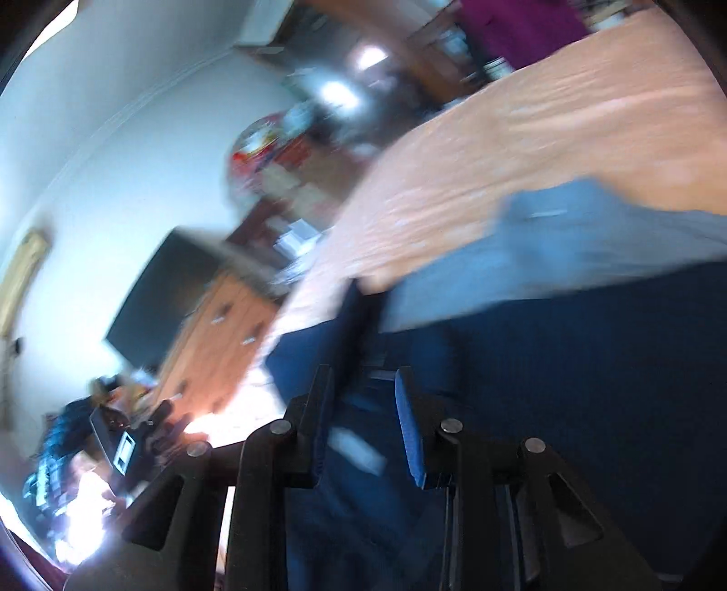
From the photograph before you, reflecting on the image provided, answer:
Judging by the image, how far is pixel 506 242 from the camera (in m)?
0.240

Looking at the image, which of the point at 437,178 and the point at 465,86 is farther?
the point at 465,86

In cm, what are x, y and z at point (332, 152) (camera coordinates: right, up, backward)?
(-18.5, 99.8, -163.1)

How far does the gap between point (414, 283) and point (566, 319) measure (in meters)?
0.198

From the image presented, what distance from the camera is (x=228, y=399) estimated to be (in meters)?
1.228

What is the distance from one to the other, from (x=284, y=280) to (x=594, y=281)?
1.514 meters

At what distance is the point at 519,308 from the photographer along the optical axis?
0.634ft

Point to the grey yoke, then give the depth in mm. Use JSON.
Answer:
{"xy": [568, 246], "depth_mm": 178}

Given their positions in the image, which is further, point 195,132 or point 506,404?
point 195,132

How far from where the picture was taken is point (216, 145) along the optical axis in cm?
160.7

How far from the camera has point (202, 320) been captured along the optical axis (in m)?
1.231

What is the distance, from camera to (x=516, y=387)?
0.162 m

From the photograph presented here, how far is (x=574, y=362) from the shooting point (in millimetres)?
136

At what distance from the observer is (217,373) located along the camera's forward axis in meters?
1.224

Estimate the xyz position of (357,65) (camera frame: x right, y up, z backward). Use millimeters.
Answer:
(-29, 2064, -1750)

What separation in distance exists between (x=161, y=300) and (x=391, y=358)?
1565 mm

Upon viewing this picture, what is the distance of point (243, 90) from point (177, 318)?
197.9 centimetres

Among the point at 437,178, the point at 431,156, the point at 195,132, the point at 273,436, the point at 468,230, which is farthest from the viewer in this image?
the point at 195,132
